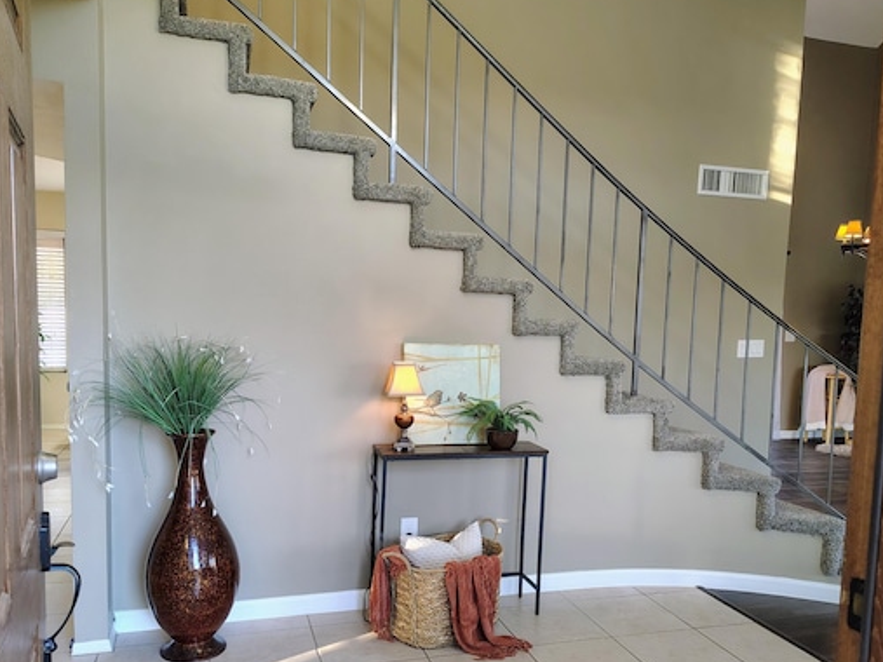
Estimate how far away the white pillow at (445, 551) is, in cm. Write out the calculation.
Endpoints: (403, 555), (482, 538)
Actual size ≈ 35.7 cm
Apparent size = √((482 − 403)² + (555 − 538)²) = 81 px
Focal length ≈ 690 px
Depth = focal length × actual size / apparent size = 690 × 35.7 / 81 = 304.1 cm
